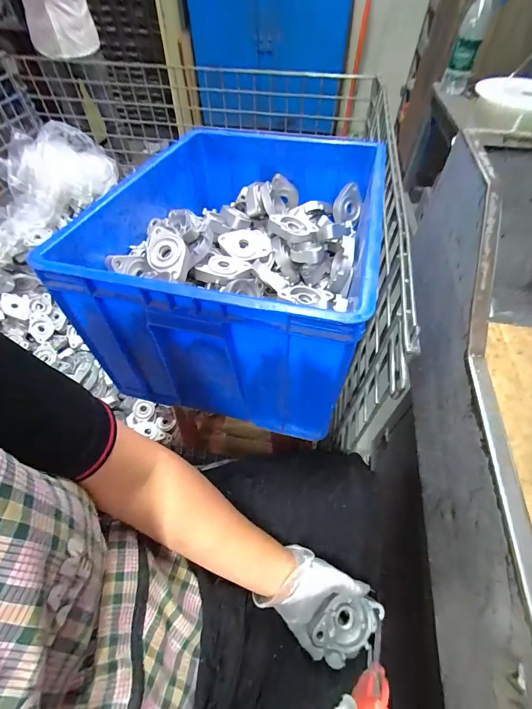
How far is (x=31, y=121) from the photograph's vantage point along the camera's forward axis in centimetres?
113.6

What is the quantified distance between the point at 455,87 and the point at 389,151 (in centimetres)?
148.0

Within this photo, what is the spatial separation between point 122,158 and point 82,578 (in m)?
1.366

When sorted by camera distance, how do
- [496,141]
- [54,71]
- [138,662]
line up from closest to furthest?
[138,662] → [496,141] → [54,71]

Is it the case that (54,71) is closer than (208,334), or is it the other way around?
(208,334)

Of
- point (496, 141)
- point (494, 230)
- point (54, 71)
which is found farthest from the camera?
point (54, 71)

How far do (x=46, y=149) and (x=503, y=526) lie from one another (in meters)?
1.512

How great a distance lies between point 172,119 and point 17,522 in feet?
4.094

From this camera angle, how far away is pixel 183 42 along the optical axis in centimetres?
197.1

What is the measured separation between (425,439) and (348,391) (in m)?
0.245

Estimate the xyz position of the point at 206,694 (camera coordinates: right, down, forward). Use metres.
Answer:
(-0.060, 0.345, 0.322)

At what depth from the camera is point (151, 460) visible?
340 millimetres

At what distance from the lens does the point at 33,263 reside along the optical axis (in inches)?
14.95

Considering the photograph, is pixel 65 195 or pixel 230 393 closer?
pixel 230 393

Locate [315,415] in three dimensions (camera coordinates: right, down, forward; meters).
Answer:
(0.075, 0.092, 0.481)

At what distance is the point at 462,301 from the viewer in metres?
0.359

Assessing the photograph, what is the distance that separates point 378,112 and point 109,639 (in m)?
1.192

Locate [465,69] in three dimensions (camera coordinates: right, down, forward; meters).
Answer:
(0.902, -1.290, 1.439)

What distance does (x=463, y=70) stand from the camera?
1461 millimetres

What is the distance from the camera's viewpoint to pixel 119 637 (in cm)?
29.1

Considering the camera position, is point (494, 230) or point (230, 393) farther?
point (230, 393)

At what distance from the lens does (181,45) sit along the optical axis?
195.5cm

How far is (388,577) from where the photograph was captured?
66.2 cm
